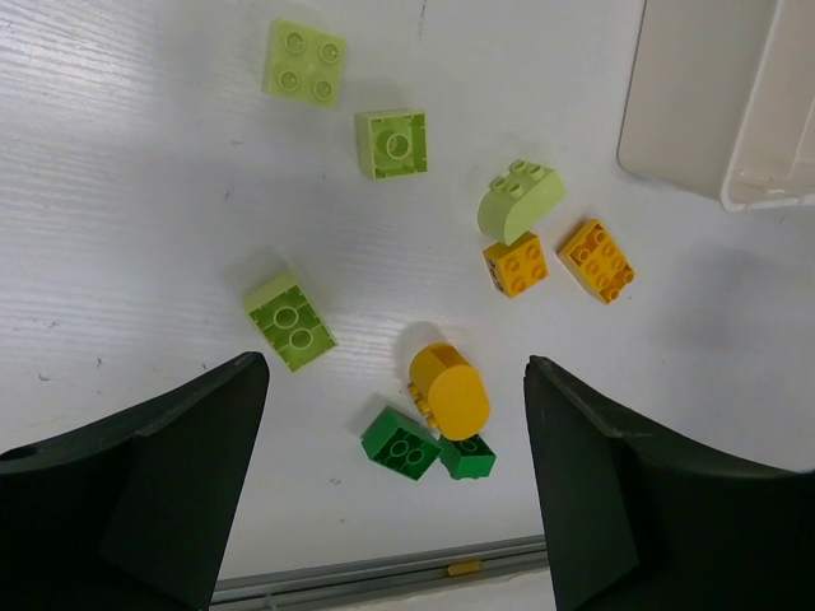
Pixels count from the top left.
the small green brick at pixel 397,444 width (real)	3.6 centimeters
distance camera to the small green brick at pixel 397,444	33.9 centimeters
